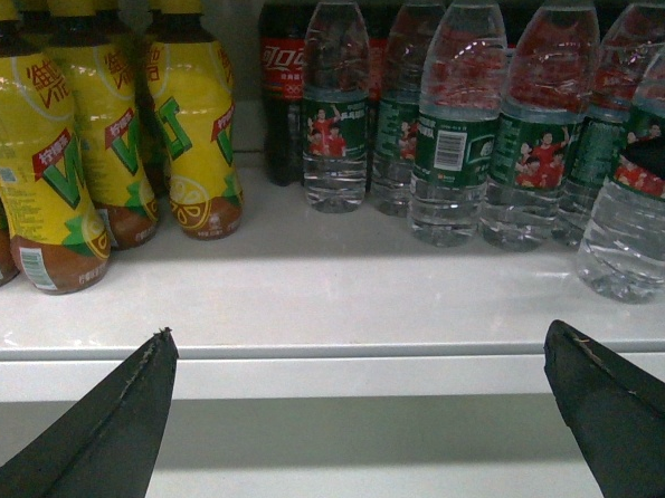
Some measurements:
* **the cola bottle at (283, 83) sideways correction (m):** left 0.041
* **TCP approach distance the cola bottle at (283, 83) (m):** 0.405
